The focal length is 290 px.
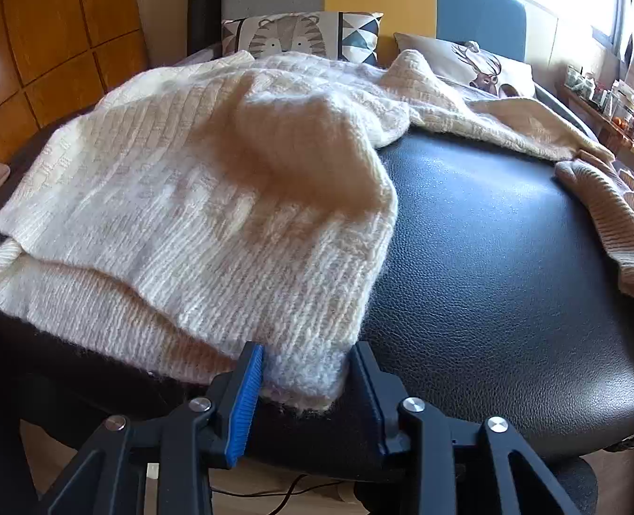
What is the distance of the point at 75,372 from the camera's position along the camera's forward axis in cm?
10.7

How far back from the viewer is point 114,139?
220 mm

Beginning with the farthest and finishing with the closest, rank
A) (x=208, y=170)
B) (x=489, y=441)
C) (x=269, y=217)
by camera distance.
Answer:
(x=208, y=170), (x=269, y=217), (x=489, y=441)

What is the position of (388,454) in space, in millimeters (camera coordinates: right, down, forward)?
(19, 50, 60)

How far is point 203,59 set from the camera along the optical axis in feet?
2.416

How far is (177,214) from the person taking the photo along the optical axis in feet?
0.521

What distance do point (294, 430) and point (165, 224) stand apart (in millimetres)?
132

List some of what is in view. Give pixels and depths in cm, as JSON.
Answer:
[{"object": "black leather counter", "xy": [501, 273], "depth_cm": 14.7}]

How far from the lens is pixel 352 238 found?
14.2 centimetres

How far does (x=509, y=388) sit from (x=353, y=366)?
8.3cm

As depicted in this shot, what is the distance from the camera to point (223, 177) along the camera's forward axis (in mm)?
182

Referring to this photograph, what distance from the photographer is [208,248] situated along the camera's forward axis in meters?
0.146

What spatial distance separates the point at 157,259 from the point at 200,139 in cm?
12.7

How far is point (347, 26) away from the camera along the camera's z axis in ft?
2.217

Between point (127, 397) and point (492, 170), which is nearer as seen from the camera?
point (127, 397)

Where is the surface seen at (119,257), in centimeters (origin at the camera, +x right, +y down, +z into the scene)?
(-11.4, -0.1, 13.9)

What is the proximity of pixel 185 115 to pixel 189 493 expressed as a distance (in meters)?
0.268

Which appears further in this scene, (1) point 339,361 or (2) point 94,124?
(2) point 94,124
